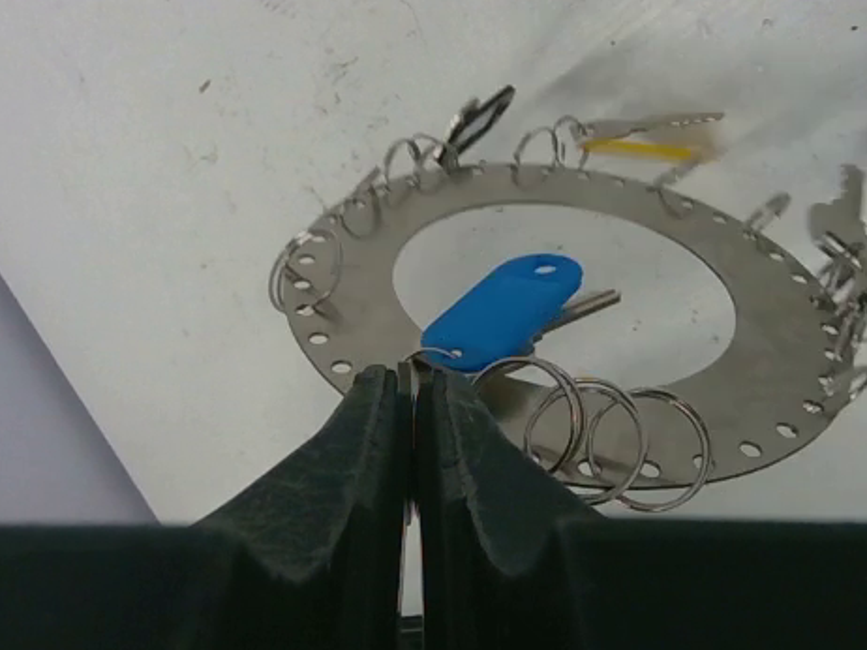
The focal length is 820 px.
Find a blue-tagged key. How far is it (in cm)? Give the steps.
Pixel: (486, 327)
Endpoints: (478, 284), (530, 344)
Apparent size = sqrt((530 - 478)**2 + (344 - 284)**2) = 79 px
Actual size ~ 1.8 cm
Depth = focal length * actual size / apparent size = 820 * 1.8 / 79 = 18.7 cm
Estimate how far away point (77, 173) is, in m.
0.575
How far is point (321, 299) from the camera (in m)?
0.191
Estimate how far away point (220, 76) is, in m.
0.443
